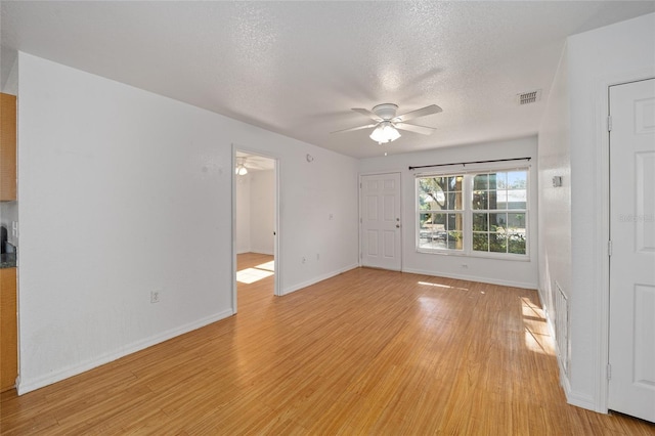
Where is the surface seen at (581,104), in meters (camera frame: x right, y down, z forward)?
(1.69, -0.75, 1.87)

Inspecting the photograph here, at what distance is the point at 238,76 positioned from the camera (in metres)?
2.43

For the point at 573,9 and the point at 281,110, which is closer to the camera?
the point at 573,9

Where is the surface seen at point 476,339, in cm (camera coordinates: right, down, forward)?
(154, 126, 290)

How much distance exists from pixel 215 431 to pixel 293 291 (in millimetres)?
2872

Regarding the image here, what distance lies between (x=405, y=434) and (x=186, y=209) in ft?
9.37

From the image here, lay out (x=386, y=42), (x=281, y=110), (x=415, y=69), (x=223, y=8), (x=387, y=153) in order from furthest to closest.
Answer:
(x=387, y=153), (x=281, y=110), (x=415, y=69), (x=386, y=42), (x=223, y=8)

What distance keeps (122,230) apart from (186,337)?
1.28 metres

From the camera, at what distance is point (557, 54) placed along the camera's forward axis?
2.12 m

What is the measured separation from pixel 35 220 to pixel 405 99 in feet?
11.1

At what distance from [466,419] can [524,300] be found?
3019mm

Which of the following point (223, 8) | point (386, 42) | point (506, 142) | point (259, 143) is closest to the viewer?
point (223, 8)

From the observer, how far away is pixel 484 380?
221cm

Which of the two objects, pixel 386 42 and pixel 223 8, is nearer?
pixel 223 8

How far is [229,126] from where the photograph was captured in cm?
354

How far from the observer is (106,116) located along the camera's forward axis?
2.52 metres

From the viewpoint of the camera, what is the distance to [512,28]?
1803mm

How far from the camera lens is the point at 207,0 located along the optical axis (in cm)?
155

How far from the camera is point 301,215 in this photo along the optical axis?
4.81 metres

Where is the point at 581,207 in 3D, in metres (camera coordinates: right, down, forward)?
(1.70, -0.07, 1.88)

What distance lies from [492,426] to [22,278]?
135 inches

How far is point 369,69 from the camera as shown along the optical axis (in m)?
2.29

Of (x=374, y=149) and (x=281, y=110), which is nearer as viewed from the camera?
(x=281, y=110)
